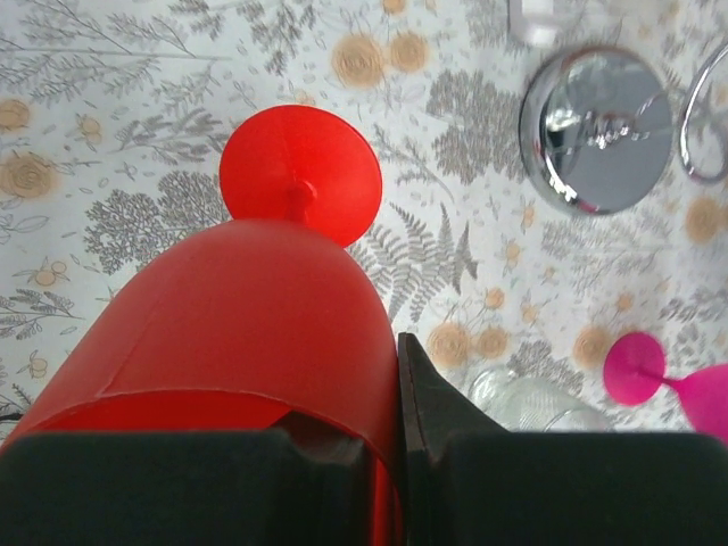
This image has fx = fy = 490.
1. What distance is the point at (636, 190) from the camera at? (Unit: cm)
About 41.9 cm from the camera.
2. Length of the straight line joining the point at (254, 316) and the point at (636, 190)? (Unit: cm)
I get 42.8 cm.
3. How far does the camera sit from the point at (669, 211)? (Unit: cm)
Estimated at 44.9 cm.
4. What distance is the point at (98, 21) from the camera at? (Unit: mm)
Roughly 333 mm.
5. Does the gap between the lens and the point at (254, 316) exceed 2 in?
Yes
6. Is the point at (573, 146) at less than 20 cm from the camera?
No
